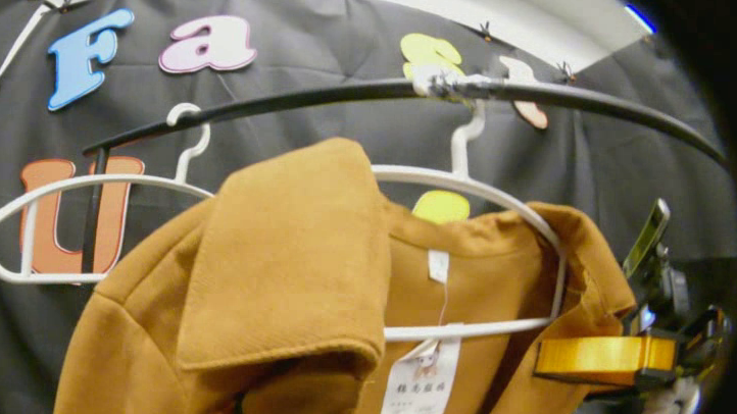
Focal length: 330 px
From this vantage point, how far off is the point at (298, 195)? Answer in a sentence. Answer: The point at (298, 195) is at a depth of 113 mm.
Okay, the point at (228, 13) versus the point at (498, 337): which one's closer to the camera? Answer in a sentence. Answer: Comparing how far the point at (228, 13) and the point at (498, 337) are from the camera, the nearer is the point at (498, 337).
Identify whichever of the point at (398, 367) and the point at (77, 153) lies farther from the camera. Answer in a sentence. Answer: Comparing the point at (398, 367) with the point at (77, 153), the object at greater depth is the point at (77, 153).
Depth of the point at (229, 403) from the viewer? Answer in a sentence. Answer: From the lens, the point at (229, 403) is about 90 mm away.
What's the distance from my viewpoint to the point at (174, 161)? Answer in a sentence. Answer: The point at (174, 161) is at a depth of 528 mm.
